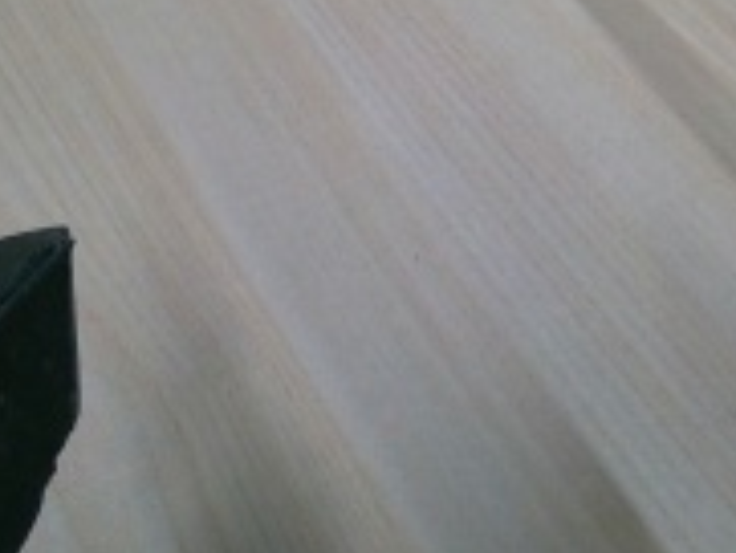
What is the distance between the camera and the spot at pixel (307, 518)?
(1) 5.8 cm
(2) 26.6 cm
(3) 12.4 cm
(4) 2.7 cm
3
Looking at this photo, what's the depth of the spot at pixel (433, 156)?
(1) 4.0 cm
(2) 9.7 cm
(3) 6.2 cm
(4) 15.1 cm
4
Depth estimate for the spot at pixel (50, 58), please.
(1) 30.3 cm
(2) 16.0 cm
2
